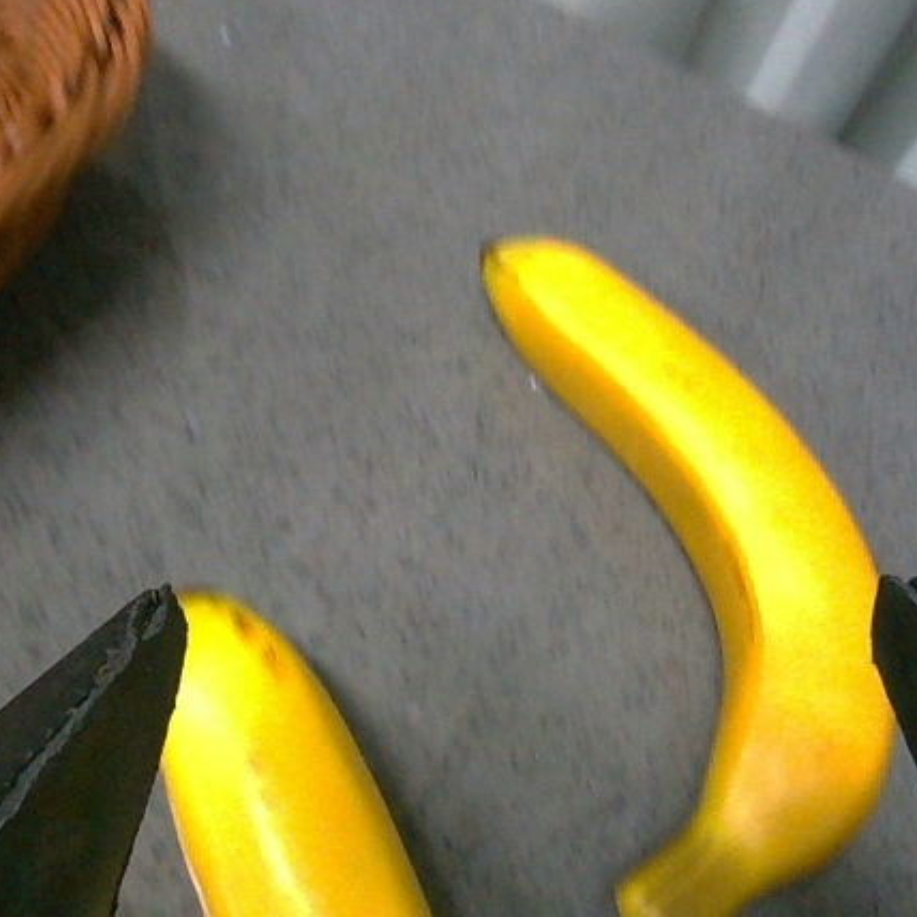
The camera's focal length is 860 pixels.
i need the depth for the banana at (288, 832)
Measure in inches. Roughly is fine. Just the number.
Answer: 6
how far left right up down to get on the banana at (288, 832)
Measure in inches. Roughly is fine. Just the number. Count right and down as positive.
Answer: -1, 3
